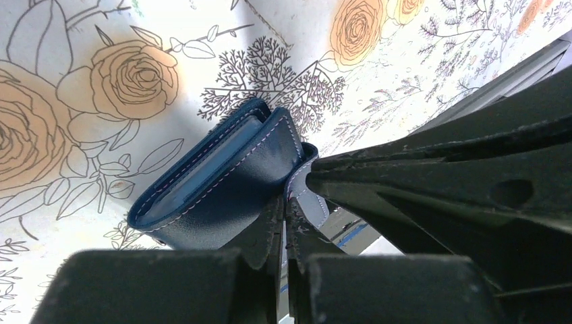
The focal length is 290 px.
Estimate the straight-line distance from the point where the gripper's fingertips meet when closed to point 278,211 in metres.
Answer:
0.031

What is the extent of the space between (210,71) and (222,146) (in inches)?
1.18

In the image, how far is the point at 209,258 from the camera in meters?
0.033

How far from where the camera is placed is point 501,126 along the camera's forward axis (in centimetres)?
7.8

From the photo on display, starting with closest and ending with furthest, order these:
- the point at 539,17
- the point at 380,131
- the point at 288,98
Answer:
the point at 288,98 < the point at 380,131 < the point at 539,17

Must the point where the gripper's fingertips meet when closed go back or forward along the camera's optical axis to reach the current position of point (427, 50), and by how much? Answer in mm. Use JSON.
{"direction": "forward", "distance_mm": 47}

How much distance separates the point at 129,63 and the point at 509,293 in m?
0.136

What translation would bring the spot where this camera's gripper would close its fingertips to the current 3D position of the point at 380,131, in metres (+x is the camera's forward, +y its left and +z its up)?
(0.068, -0.072, 0.044)

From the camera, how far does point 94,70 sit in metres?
0.083

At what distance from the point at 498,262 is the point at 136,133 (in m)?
0.128

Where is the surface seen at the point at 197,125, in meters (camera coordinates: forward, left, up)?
(0.115, 0.036, 0.016)

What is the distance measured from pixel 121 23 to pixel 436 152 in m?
0.101

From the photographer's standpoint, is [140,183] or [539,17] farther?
[539,17]

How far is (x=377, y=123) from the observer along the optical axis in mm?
207

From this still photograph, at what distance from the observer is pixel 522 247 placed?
8.8 cm

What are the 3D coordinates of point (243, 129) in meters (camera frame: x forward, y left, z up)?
(0.122, 0.019, 0.015)

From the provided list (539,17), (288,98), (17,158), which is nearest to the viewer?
(17,158)

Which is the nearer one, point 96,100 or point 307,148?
point 96,100

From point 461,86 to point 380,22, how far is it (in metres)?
0.167

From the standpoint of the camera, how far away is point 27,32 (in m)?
0.071

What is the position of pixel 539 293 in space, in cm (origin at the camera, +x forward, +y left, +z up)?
(7.9, -7.0, -3.6)

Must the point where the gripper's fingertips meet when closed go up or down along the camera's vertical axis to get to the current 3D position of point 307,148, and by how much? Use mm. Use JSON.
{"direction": "up", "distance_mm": 27}

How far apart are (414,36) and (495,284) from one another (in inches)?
5.76

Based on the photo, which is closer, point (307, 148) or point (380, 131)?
point (307, 148)

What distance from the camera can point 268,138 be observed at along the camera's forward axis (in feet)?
0.405

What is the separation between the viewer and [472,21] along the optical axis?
0.707ft

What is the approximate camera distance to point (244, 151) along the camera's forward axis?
118mm
